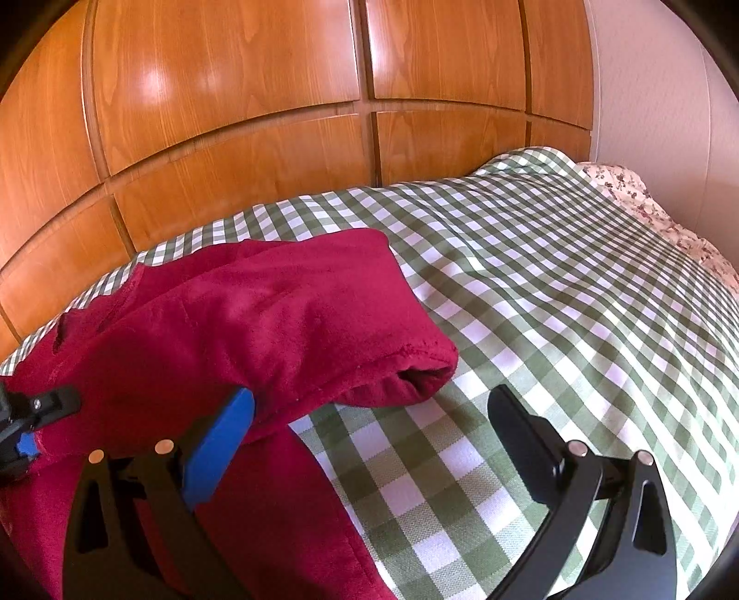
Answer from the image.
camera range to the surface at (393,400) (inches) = 4.7
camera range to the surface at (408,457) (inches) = 4.0
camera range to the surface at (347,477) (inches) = 4.0
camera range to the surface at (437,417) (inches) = 4.5
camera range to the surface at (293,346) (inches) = 4.5
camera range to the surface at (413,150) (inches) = 15.7
